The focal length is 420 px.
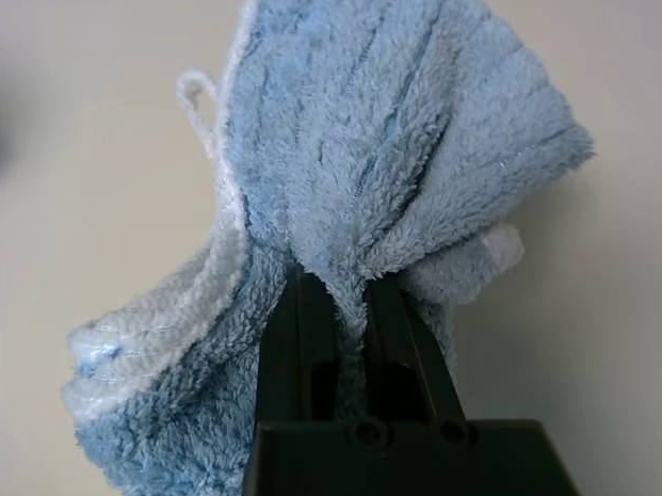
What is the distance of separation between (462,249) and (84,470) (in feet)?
0.807

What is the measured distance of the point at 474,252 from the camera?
0.120 meters

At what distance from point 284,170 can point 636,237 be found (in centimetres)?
17.0

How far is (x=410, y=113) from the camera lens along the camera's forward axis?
112 millimetres

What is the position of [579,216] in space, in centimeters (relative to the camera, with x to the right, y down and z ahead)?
(11.7, -1.5, 19.9)

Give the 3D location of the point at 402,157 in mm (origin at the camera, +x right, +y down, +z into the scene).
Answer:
(19, -24, 111)

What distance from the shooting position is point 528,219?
0.668 feet

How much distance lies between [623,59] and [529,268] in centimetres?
11.3

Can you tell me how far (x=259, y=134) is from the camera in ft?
0.399

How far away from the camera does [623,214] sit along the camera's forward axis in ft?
0.639

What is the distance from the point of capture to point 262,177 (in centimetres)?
12.1

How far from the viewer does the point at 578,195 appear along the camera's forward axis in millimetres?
200

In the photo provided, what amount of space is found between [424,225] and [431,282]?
0.057 feet

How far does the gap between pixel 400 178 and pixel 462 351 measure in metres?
0.120

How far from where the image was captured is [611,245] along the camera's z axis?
0.194 m

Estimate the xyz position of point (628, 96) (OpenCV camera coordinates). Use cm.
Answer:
(14.3, -7.3, 20.2)

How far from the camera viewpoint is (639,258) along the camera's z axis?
19.1cm
